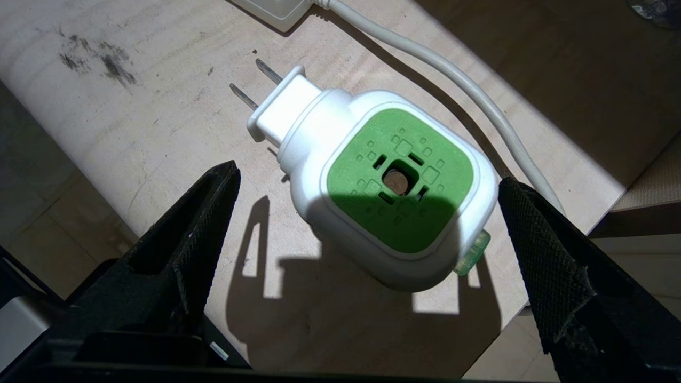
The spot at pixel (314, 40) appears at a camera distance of 0.201 meters.
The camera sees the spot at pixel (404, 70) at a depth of 0.199 meters.
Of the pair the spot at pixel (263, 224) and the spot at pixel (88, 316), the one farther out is the spot at pixel (263, 224).
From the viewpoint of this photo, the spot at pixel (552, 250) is 0.087 meters away.
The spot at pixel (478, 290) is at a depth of 0.176 meters.
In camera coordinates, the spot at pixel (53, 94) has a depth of 0.196 meters.
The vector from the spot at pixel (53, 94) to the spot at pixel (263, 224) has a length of 0.147 meters.
